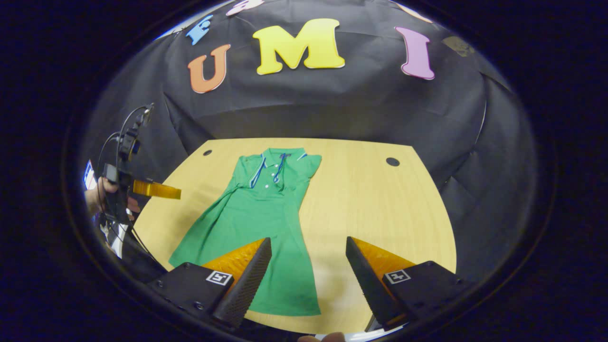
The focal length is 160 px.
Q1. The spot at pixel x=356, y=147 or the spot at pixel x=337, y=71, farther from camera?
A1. spot at pixel x=356, y=147

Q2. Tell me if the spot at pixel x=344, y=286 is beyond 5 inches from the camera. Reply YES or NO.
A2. YES

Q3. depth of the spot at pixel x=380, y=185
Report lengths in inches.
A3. 16.3

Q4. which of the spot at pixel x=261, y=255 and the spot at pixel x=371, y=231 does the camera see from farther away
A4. spot at pixel x=371, y=231

